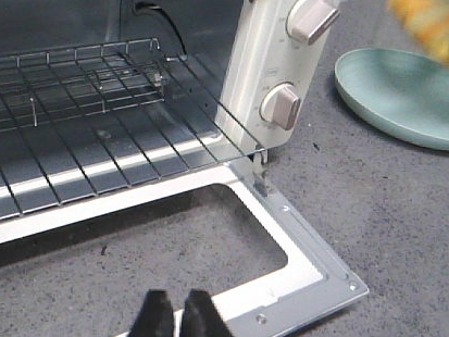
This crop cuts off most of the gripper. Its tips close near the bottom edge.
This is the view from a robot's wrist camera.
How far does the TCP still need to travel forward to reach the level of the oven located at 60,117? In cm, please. 34.2 cm
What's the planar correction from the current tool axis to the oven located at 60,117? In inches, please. left 3.7 in, down 1.5 in
